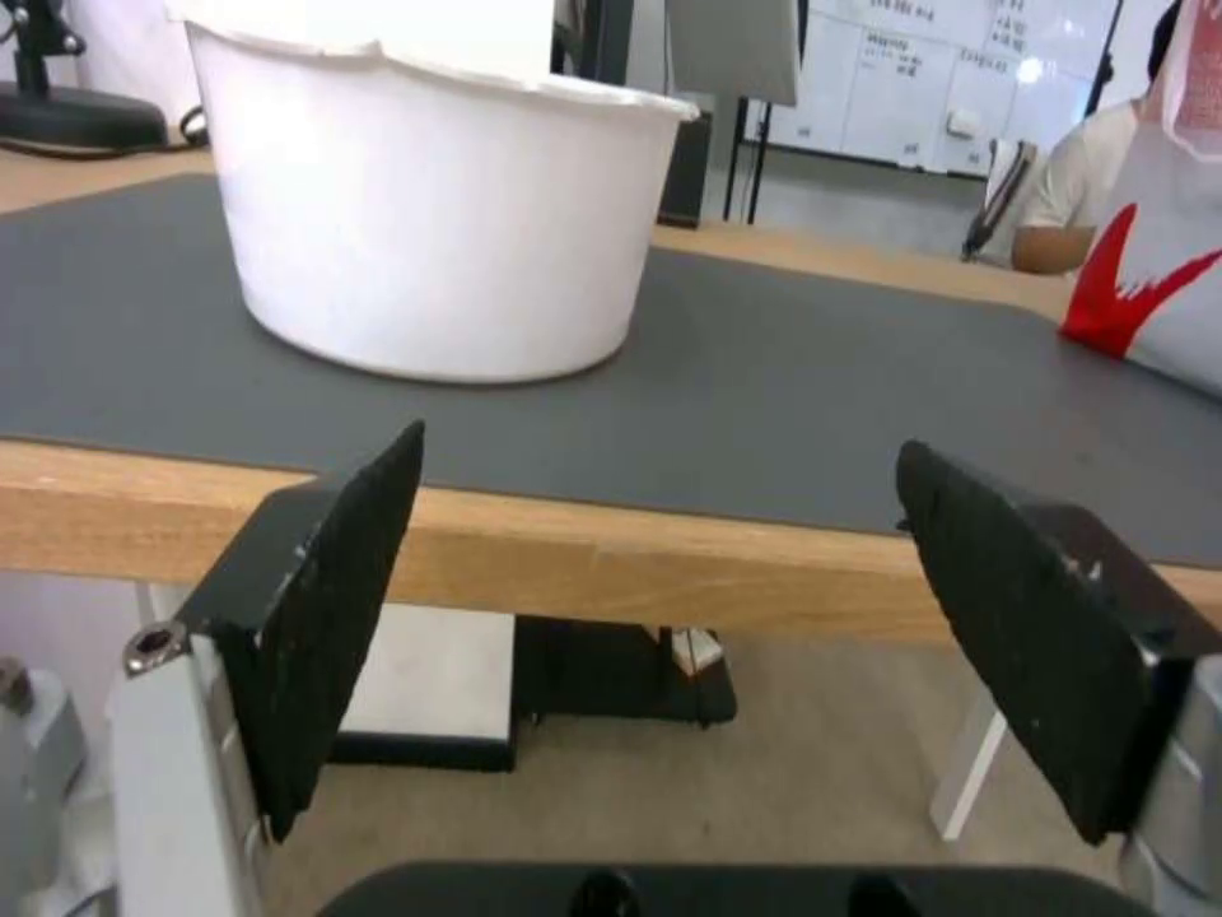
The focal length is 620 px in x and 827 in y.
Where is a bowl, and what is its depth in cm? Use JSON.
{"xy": [434, 217], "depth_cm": 22.8}
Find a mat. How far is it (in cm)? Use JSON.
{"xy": [789, 395], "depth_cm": 31.9}
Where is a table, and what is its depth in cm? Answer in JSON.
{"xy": [611, 562], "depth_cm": 20.4}
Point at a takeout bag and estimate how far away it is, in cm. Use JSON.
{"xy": [1165, 293], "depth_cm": 45.0}
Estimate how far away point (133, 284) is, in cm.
30.4
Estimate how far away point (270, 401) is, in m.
0.232
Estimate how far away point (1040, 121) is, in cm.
296.7
